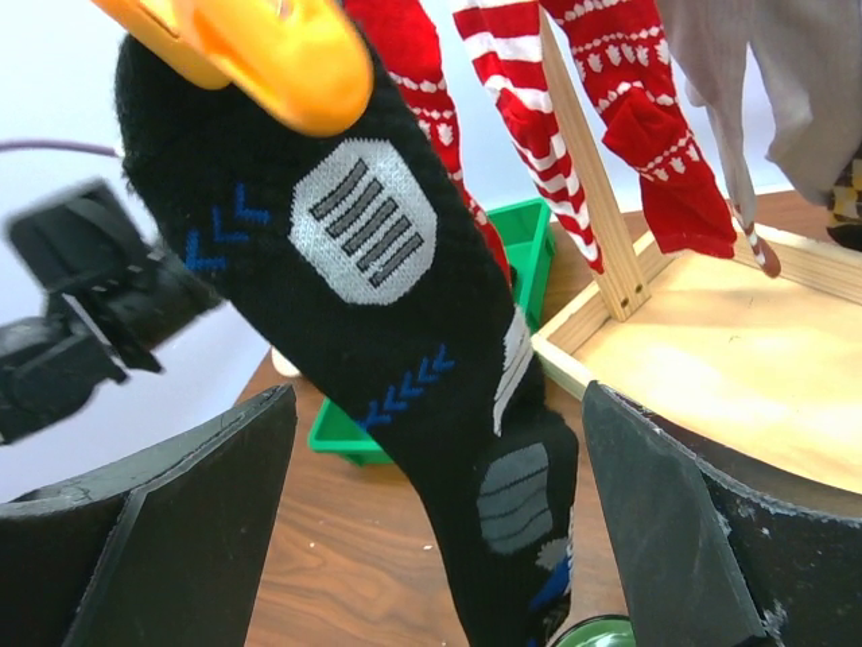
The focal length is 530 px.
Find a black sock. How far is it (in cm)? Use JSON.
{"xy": [342, 243], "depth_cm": 15.9}
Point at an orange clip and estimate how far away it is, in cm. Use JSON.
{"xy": [301, 61], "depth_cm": 13.6}
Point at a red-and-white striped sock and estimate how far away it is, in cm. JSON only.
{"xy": [499, 30], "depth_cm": 30.3}
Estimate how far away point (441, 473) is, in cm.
21.9
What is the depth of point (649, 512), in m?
0.101
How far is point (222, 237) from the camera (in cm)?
14.5
